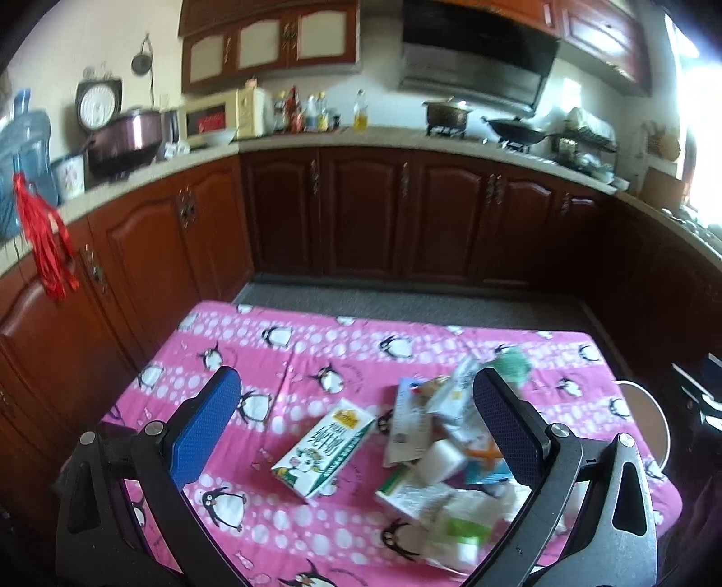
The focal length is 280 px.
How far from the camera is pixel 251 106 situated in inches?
44.03

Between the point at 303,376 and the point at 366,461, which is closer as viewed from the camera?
the point at 366,461

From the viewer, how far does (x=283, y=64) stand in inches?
41.58

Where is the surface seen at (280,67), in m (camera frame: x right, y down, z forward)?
(-0.411, -1.216, 1.066)

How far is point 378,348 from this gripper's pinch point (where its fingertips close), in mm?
290

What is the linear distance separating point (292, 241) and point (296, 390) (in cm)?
109.9

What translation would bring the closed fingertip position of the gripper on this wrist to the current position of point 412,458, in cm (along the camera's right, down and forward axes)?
(5.7, 13.1, 11.6)

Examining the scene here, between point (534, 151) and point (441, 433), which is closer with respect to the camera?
point (441, 433)

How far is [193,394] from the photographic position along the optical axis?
32.1 centimetres

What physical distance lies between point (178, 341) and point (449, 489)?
0.450 m

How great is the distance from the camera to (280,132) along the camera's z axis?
1.266 m

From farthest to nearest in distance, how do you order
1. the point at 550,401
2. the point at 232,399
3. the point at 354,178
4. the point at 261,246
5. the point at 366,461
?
1. the point at 261,246
2. the point at 354,178
3. the point at 550,401
4. the point at 366,461
5. the point at 232,399

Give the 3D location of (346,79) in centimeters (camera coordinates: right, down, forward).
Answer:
(-6.5, -129.2, 129.9)

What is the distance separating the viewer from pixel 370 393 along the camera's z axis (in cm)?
34.8

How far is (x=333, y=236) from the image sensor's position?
1317 millimetres

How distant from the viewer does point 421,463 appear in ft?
0.766

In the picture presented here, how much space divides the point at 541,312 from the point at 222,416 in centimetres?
168.2

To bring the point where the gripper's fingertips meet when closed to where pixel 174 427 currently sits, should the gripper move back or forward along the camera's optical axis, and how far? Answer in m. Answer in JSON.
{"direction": "back", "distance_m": 0.064}

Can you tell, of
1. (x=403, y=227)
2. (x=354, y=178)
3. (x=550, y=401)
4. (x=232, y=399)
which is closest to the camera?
(x=232, y=399)

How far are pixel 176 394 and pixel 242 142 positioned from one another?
1.166m

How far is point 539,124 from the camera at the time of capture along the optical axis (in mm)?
1271

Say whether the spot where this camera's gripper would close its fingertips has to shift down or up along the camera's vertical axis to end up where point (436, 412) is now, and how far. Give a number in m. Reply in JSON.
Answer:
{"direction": "down", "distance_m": 0.074}

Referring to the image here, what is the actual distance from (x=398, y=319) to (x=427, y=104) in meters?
1.084

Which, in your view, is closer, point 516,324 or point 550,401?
point 550,401

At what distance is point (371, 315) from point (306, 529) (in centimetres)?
114.5

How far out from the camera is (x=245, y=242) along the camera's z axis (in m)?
1.321

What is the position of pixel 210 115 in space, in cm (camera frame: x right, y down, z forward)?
(-79.0, -97.4, 111.7)
